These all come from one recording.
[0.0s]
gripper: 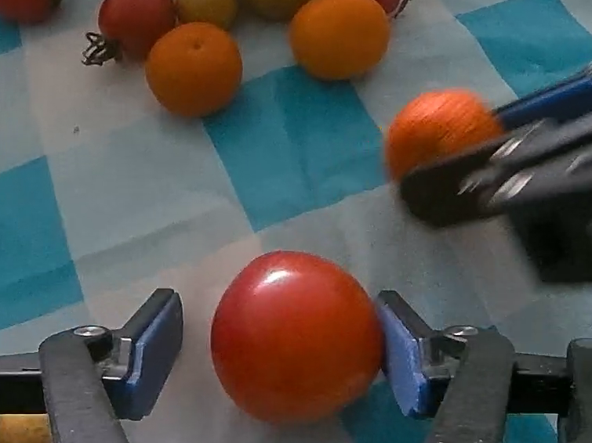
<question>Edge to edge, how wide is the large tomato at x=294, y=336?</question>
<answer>4.0 centimeters</answer>
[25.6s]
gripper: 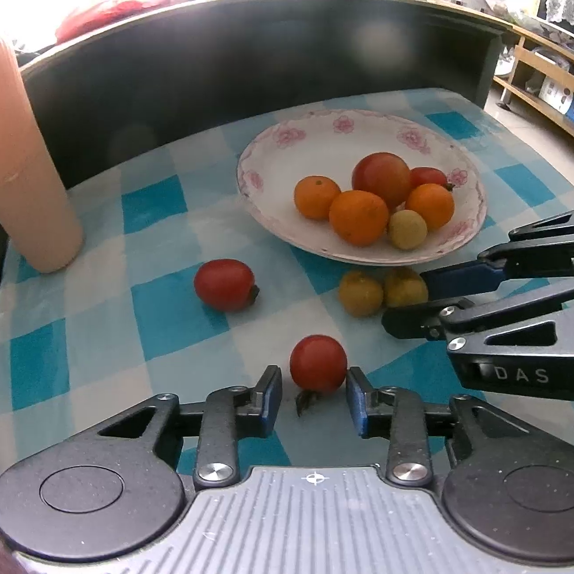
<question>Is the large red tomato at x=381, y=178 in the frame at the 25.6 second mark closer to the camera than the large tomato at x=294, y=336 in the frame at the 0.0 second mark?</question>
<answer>no</answer>
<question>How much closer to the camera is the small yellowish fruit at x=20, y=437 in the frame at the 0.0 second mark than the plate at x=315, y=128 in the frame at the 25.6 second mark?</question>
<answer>14.2 centimeters</answer>
